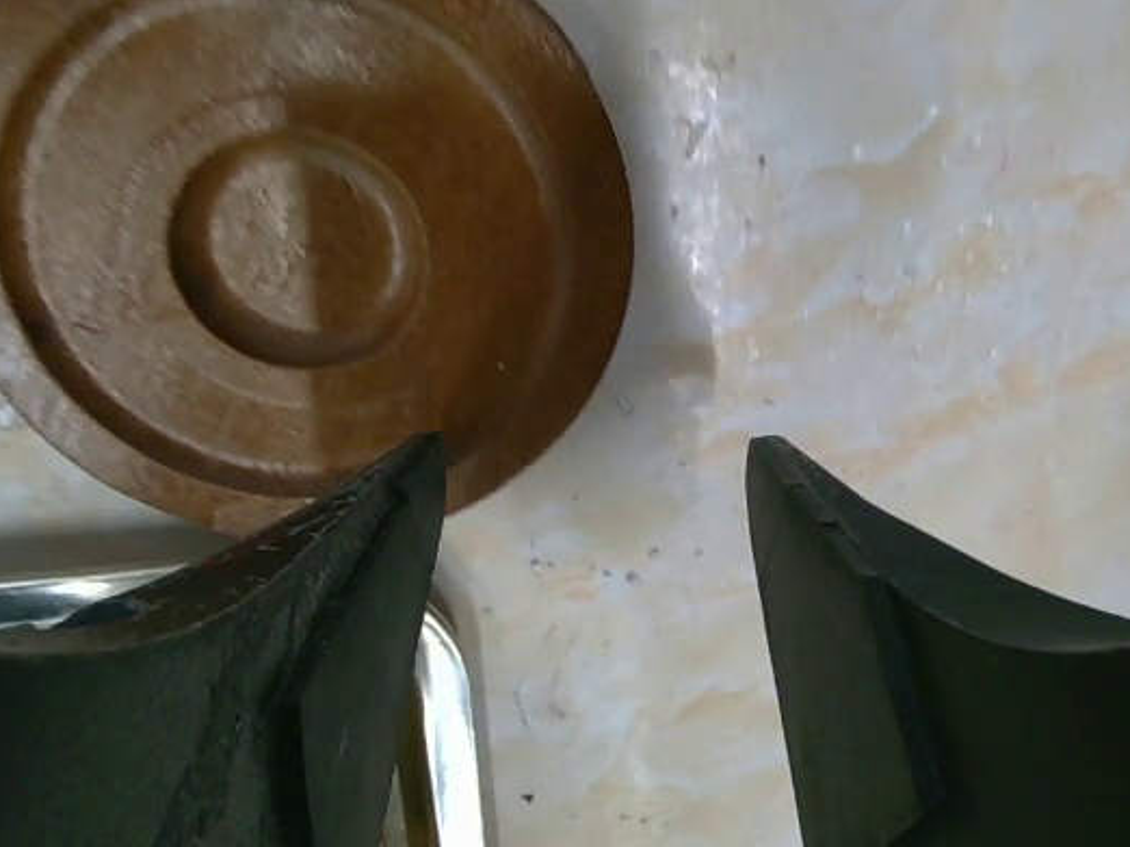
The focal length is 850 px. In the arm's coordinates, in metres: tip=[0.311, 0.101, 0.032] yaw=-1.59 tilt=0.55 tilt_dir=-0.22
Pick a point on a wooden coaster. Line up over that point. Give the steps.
Wooden coaster: at (282, 198)
Where the gripper would land: (585, 408)
Gap right in the picture ≈ -0.052 m
Gap up in the picture ≈ 0.042 m
Picture right, in the arm's axes = (cos(yaw), sin(yaw)) = (cos(-1.59), sin(-1.59)) = (-0.019, -1.000)
Picture up, in the arm's axes = (-sin(yaw), cos(yaw)) = (1.000, -0.019)
Move = gap right * picture right + gap up * picture up = -0.052 * (-0.019, -1.000) + 0.042 * (1.000, -0.019) = (0.043, 0.051) m
New position = tip + move = (0.311, 0.101) + (0.043, 0.051) = (0.354, 0.152) m
Length of the move = sqrt(0.043^2 + 0.051^2) = 0.067 m
Lined up before the move (within 0.02 m)? 0.067 >= 0.02, so no
